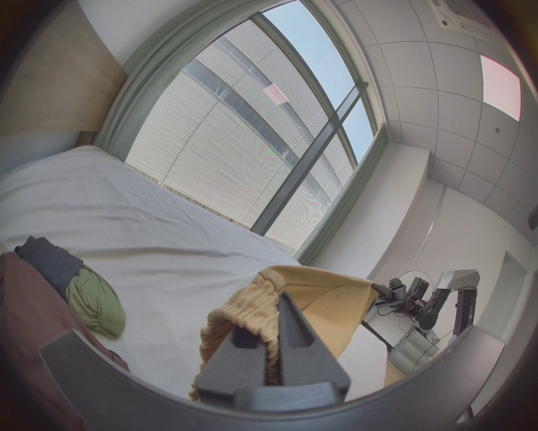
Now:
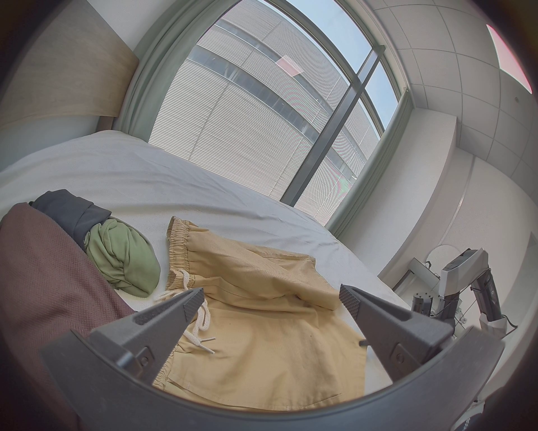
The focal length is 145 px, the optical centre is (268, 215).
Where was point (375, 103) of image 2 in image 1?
[349, 138]
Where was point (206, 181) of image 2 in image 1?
[175, 213]
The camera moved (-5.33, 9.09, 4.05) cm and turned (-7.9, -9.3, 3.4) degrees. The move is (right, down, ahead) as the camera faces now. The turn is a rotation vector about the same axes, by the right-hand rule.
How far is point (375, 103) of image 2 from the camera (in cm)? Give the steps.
In image 1: (349, 138)
Lens distortion: too large to triangulate
Depth by eye ≈ 132.6 cm
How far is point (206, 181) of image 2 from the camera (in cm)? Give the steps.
In image 1: (175, 213)
Lens distortion: too large to triangulate
Depth by eye ≈ 69.2 cm
